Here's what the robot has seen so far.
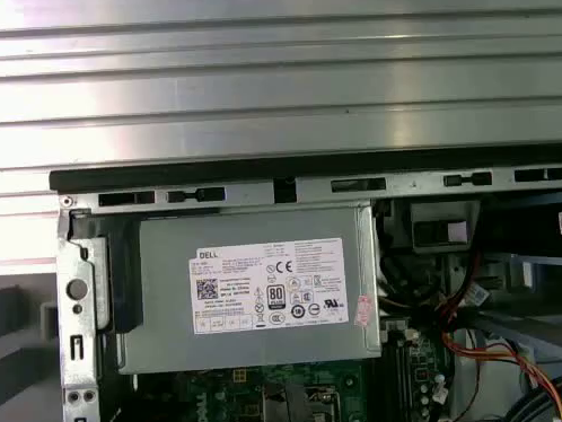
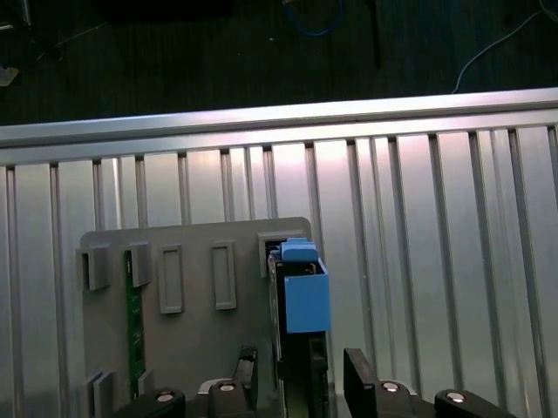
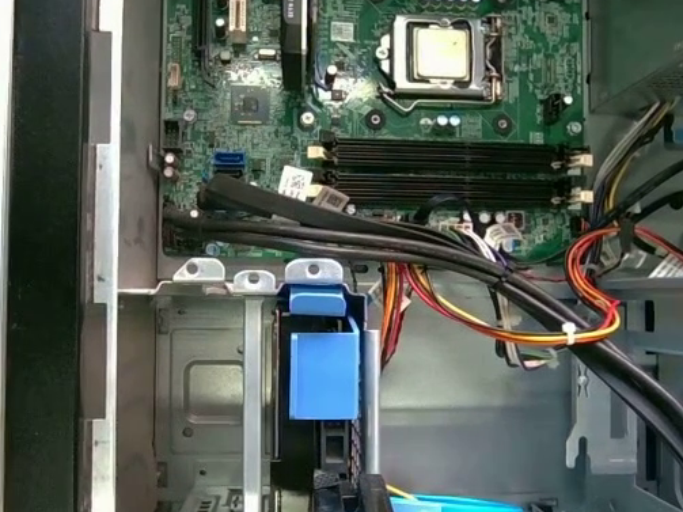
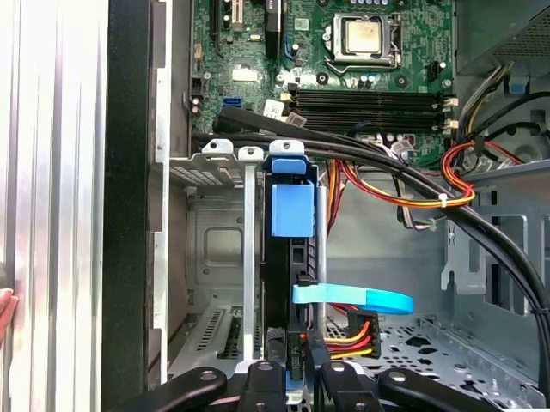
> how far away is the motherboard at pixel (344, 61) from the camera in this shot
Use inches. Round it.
The camera is 12 inches from the motherboard at pixel (344, 61).
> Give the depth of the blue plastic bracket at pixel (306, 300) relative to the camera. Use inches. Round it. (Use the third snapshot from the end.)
I'd say 6 inches.
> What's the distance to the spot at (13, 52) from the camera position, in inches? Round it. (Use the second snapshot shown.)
Estimated at 44 inches.
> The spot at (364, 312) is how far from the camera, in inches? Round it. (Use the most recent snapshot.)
Approximately 7 inches.
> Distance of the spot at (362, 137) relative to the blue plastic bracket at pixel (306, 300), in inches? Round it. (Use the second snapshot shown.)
About 8 inches apart.
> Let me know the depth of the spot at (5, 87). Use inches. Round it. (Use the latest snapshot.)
Close to 13 inches.
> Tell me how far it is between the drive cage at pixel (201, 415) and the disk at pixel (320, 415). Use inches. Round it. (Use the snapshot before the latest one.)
About 7 inches apart.
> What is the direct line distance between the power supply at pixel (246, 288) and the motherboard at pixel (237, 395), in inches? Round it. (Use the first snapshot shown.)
Close to 7 inches.
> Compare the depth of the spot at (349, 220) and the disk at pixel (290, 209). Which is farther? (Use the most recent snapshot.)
The spot at (349, 220) is further away.
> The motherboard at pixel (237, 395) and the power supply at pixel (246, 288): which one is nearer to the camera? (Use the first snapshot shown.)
The power supply is nearer the lens.
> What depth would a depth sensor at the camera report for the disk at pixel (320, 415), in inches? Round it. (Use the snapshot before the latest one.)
It's 6 inches away.
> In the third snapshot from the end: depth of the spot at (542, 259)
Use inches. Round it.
About 13 inches from the camera.
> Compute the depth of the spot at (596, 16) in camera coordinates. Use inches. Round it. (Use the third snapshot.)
I'd estimate 13 inches.
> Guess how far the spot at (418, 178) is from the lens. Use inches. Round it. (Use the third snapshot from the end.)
About 13 inches from the camera.
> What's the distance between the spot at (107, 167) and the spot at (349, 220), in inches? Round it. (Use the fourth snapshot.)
I get 9 inches.
